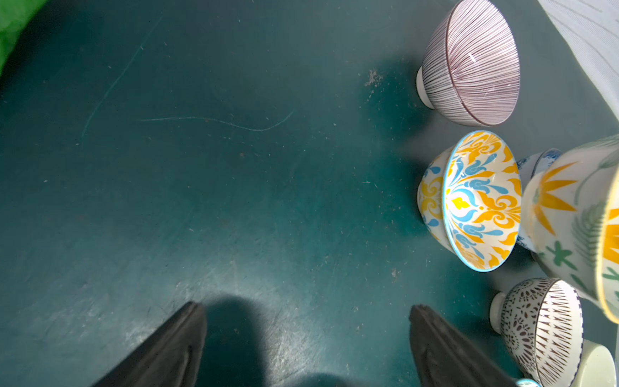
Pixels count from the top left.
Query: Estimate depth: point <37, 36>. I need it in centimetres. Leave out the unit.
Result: 13
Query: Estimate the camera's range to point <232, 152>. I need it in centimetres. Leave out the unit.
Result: 17
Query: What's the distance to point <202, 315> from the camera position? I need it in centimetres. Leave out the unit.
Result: 10
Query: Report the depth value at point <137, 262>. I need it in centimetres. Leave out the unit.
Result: 15
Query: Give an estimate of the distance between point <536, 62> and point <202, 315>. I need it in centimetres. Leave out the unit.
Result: 53
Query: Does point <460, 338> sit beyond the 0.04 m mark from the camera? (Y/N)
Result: Y
